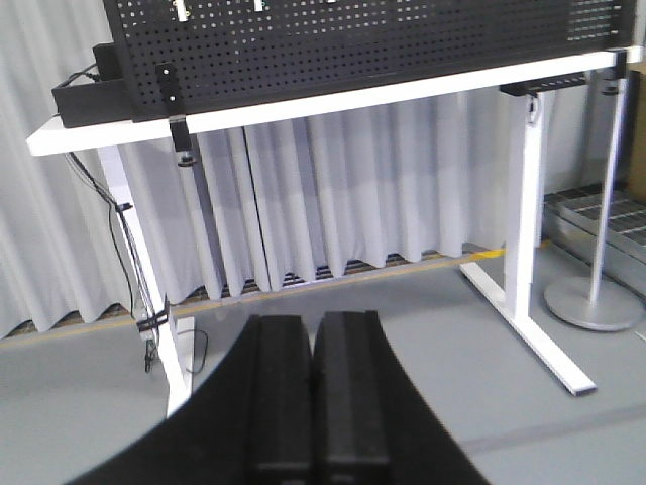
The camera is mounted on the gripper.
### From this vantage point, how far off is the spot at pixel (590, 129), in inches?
79.4 inches

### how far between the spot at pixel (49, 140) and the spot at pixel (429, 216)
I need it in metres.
1.377 metres

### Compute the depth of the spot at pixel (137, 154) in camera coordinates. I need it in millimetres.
1599 millimetres

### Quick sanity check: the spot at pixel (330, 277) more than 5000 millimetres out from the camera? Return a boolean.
false

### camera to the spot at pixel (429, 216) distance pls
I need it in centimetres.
190.4 centimetres

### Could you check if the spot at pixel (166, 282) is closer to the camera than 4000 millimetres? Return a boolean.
true

